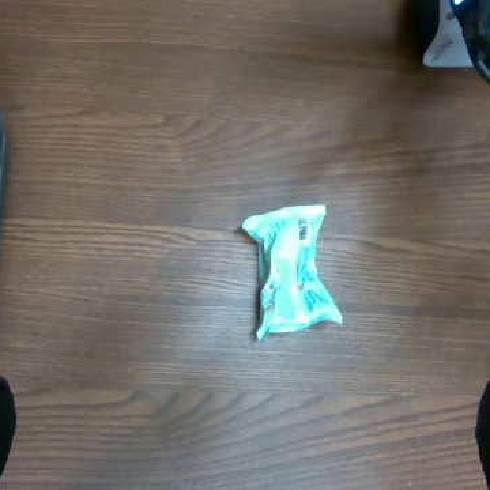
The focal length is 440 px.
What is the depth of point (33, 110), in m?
0.461
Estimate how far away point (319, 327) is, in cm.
44.6
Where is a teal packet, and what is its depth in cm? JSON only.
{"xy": [298, 305], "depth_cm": 42.4}
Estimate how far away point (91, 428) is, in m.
0.405
